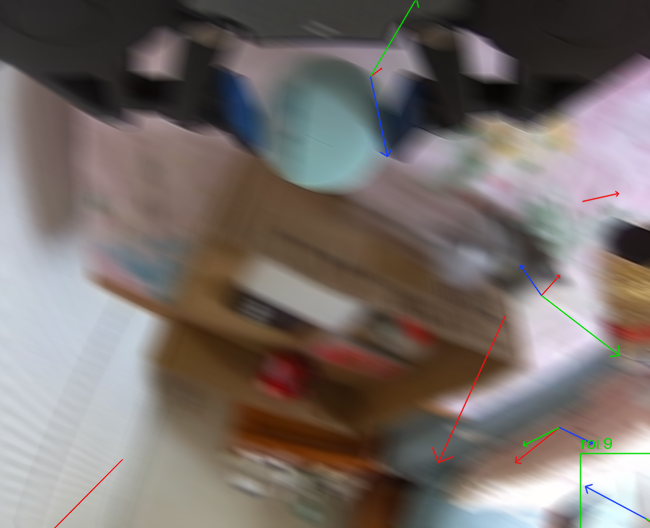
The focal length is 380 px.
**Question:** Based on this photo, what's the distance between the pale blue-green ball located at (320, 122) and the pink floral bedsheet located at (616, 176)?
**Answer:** 231 mm

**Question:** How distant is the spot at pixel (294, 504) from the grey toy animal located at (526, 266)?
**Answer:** 1417 mm

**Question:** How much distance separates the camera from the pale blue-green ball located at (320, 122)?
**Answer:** 118 mm

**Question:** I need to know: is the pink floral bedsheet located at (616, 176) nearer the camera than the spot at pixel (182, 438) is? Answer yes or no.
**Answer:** yes

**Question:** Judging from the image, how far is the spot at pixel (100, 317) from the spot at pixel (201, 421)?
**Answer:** 928 mm

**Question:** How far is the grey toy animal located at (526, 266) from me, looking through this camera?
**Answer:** 238 mm

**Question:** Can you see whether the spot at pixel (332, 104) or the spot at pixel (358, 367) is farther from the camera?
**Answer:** the spot at pixel (358, 367)

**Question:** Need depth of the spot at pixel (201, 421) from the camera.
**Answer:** 1409 mm

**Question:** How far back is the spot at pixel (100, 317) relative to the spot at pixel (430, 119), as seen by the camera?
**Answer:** 554 mm

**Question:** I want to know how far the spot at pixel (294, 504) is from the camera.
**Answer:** 1274 mm

